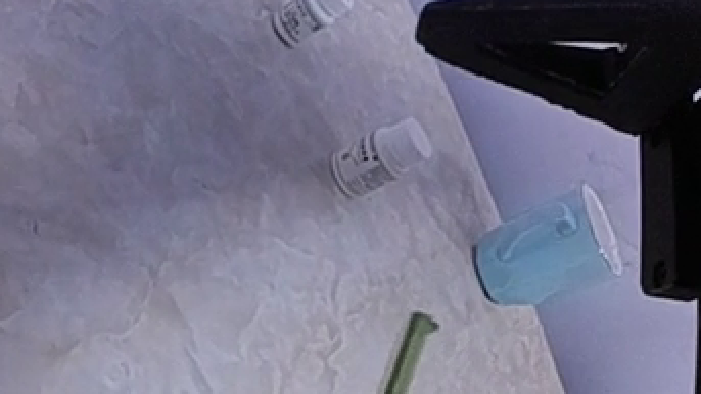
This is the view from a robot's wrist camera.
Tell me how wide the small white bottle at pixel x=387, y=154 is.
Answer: 32 millimeters.
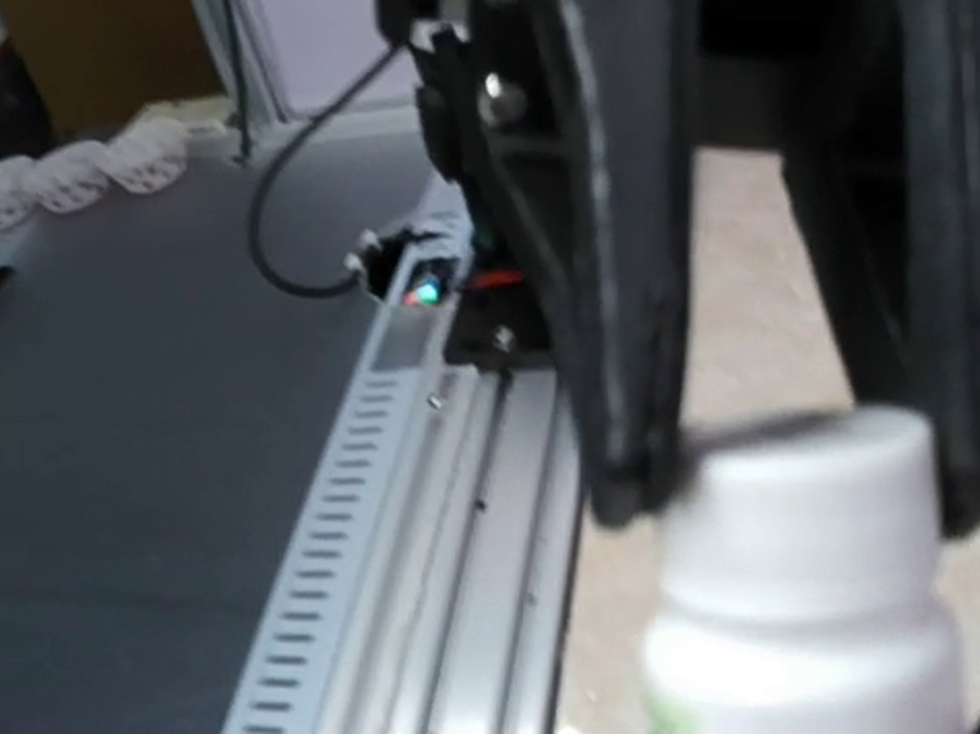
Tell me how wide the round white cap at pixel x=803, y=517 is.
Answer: 24 millimeters.
